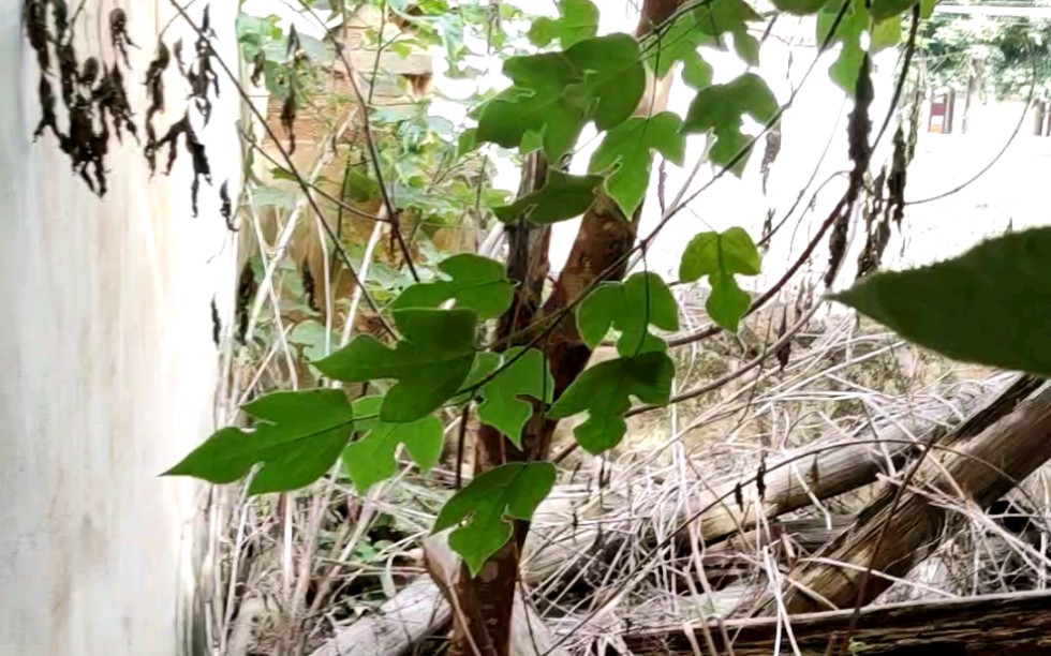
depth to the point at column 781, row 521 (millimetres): 4039
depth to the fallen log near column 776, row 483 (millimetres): 3955
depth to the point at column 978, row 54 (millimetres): 3589
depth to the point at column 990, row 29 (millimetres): 3580
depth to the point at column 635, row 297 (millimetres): 1895
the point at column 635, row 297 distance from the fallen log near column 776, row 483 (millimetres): 2159
